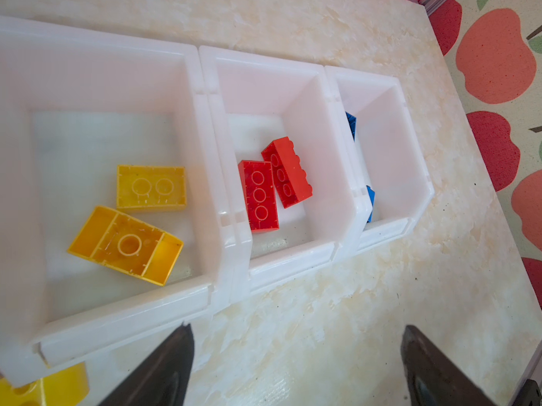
How far from the camera would you say the point at (109, 235) is?
A: 0.105 m
B: 0.181 m
=> B
How far from the camera would you say the point at (121, 16) is?
A: 0.257 m
B: 0.547 m
=> A
How far from the camera would you say the point at (538, 24) is?
A: 0.440 m
B: 0.282 m
=> A
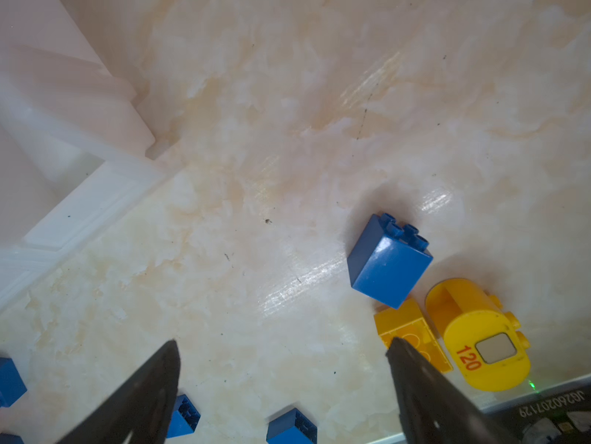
How far from the camera would you say the point at (373, 92) is?
A: 0.506 m
B: 0.079 m
C: 0.147 m
D: 0.272 m
=> C
How far from the camera would you say the point at (321, 128) is?
A: 0.951 m
B: 0.286 m
C: 0.157 m
D: 0.521 m
=> C
How far from the camera would you say the point at (382, 23) is?
A: 0.135 m
B: 0.198 m
=> A
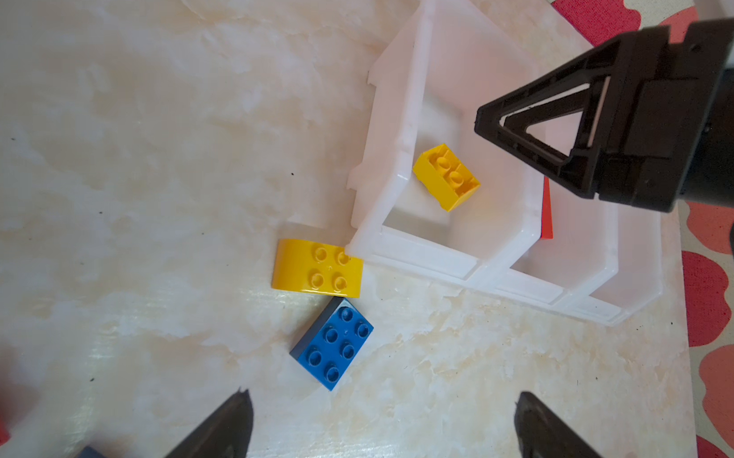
How far from the camera would you say the point at (330, 452) is?
A: 0.208 m
B: 0.322 m
C: 0.772 m
D: 0.499 m
=> A
How far from the camera would you say the point at (213, 381) is?
A: 0.355 m
B: 0.183 m
C: 0.687 m
=> B
How far from the camera would you say the point at (216, 235) is?
A: 0.110 m
B: 0.062 m
C: 0.342 m
D: 0.194 m
=> D
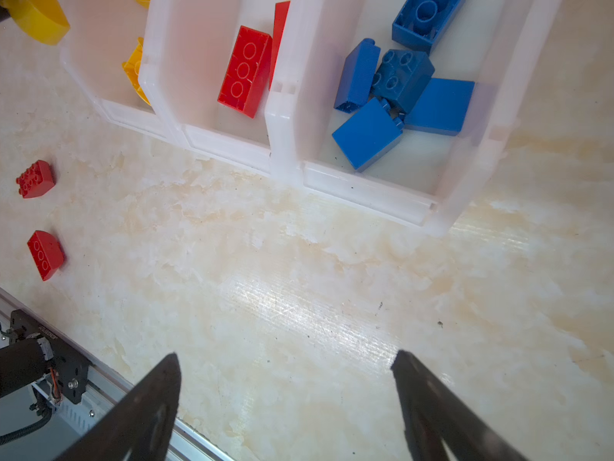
How far from the camera would you say the point at (115, 280) is?
A: 0.162 m
B: 0.336 m
=> B
How far from the camera would you say the point at (586, 187) is?
A: 0.076 m
B: 0.119 m
C: 0.184 m
=> C
How far from the camera would you say the point at (386, 232) is?
A: 0.225 m
B: 0.471 m
=> A
